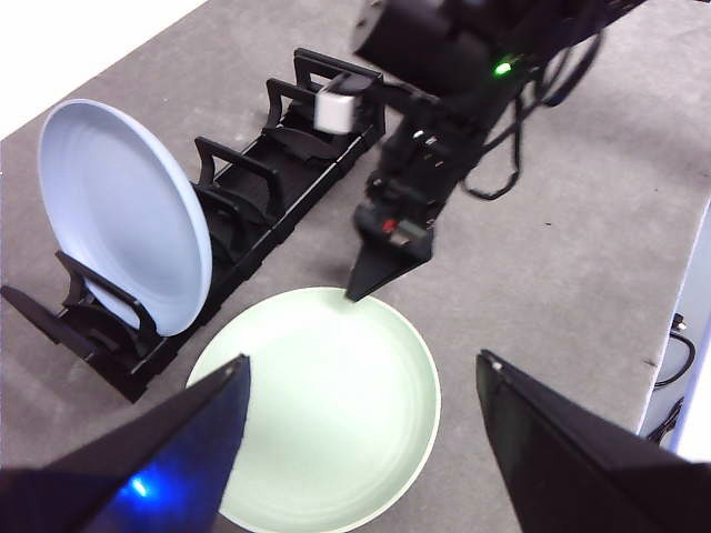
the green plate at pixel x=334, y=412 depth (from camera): 15.9 inches
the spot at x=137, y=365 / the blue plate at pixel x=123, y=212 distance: 5.1 inches
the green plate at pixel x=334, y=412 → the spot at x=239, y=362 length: 11.7 inches
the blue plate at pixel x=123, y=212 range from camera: 17.1 inches
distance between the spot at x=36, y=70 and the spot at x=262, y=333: 20.0 inches
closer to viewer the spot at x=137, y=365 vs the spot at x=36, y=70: The spot at x=137, y=365
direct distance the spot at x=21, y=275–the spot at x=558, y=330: 20.8 inches
